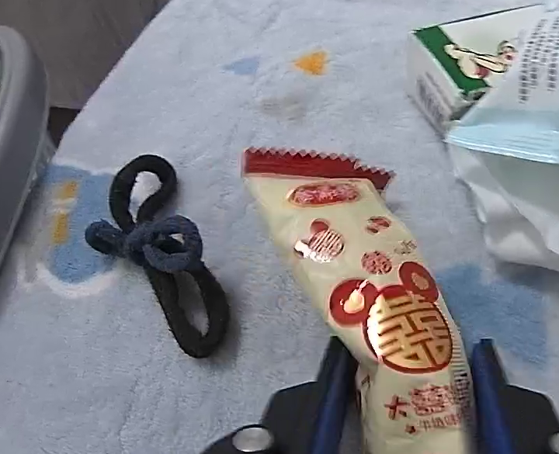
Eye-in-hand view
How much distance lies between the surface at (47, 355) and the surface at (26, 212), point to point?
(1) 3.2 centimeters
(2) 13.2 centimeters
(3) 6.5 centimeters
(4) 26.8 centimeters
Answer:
(3) 6.5 centimeters
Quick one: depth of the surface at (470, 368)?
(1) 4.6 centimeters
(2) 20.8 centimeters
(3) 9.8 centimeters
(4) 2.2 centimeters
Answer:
(3) 9.8 centimeters
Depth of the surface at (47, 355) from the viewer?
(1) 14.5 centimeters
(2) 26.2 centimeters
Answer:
(1) 14.5 centimeters
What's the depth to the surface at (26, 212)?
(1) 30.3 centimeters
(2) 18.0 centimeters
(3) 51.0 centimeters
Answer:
(2) 18.0 centimeters
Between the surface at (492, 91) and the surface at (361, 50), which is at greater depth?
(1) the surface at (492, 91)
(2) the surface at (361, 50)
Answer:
(2) the surface at (361, 50)
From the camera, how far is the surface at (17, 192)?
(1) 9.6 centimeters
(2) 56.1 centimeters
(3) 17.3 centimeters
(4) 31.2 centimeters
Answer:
(3) 17.3 centimeters
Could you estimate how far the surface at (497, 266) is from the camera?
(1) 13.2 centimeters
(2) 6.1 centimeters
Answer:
(1) 13.2 centimeters
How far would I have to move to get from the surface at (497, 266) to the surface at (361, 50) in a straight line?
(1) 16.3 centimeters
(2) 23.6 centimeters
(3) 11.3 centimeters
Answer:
(3) 11.3 centimeters
